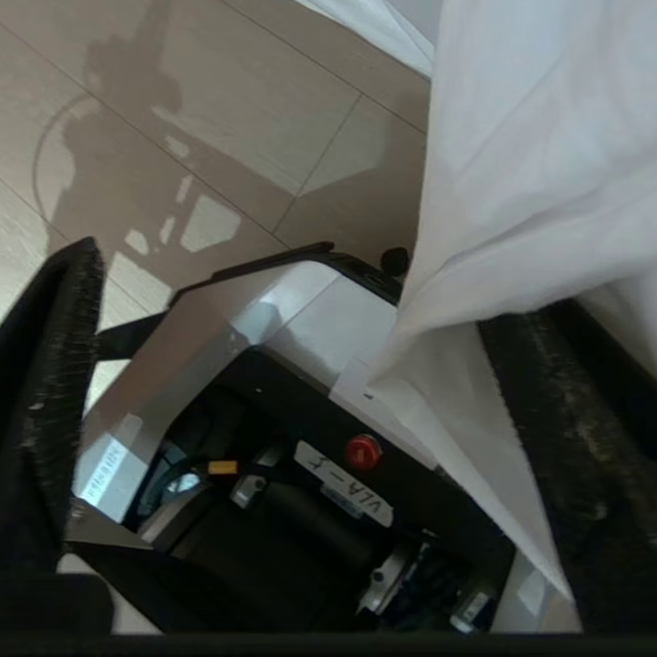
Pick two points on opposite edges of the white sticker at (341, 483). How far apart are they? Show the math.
Physical size ~ 9.3 cm
Endpoints: (295, 449), (391, 521)
Size in pixels = sqrt((391 - 295)**2 + (521 - 449)**2) = 120 px
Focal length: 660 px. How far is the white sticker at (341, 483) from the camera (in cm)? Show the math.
Depth = focal length * physical size / size in pixels = 660 * 9.3 / 120 = 51.2 cm
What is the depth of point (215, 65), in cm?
80.9
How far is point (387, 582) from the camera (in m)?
0.489
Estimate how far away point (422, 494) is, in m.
0.498
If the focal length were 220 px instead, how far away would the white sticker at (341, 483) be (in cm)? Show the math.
Depth = focal length * physical size / size in pixels = 220 * 9.3 / 120 = 17.1 cm
